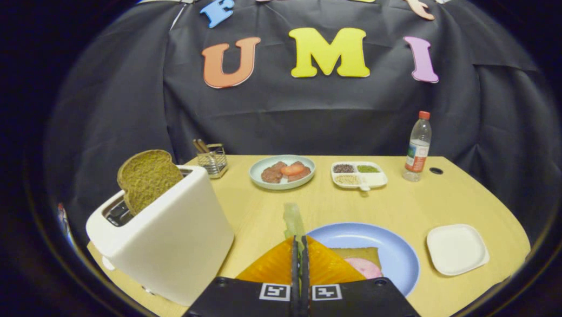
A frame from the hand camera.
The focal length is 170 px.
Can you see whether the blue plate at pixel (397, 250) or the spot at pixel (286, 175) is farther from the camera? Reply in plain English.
From the camera's viewpoint, the farther of the blue plate at pixel (397, 250) and the spot at pixel (286, 175) is the spot at pixel (286, 175).
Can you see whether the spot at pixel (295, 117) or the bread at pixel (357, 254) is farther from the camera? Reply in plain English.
From the camera's viewpoint, the farther of the spot at pixel (295, 117) and the bread at pixel (357, 254) is the spot at pixel (295, 117).
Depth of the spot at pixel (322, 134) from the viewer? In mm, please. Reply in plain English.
The spot at pixel (322, 134) has a depth from the camera of 763 mm.
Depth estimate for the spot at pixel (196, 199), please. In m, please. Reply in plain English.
From the lens, the spot at pixel (196, 199) is about 0.202 m away.
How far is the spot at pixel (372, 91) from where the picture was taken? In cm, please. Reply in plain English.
The estimated depth of the spot at pixel (372, 91) from the camera is 64.9 cm.
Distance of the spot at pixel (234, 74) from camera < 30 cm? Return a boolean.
False
